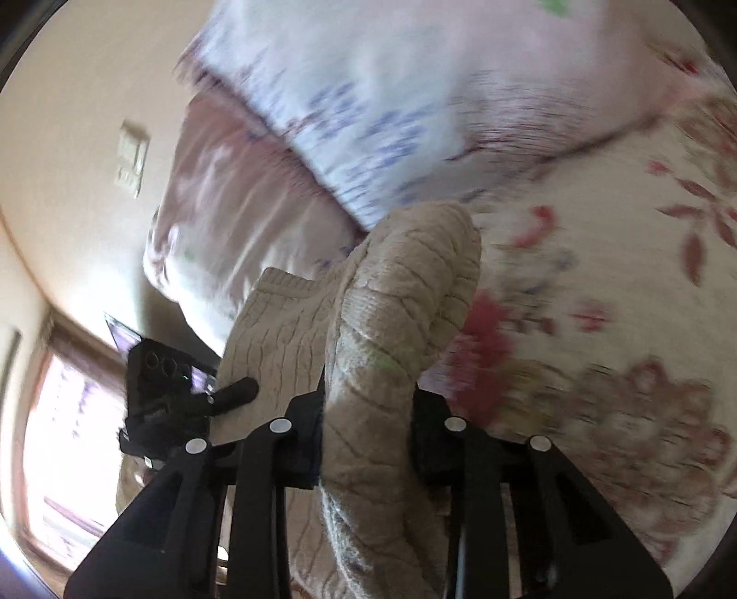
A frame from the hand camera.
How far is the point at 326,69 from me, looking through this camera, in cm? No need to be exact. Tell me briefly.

About 18 cm from the camera.

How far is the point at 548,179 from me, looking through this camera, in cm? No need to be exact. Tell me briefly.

About 19 cm from the camera.

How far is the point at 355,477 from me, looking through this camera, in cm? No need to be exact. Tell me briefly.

About 7 cm from the camera.

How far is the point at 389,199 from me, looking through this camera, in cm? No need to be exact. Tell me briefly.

About 27 cm from the camera.

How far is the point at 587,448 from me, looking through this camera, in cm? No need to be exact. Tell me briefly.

About 10 cm from the camera.

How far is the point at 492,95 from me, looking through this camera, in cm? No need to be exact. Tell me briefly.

About 16 cm from the camera.

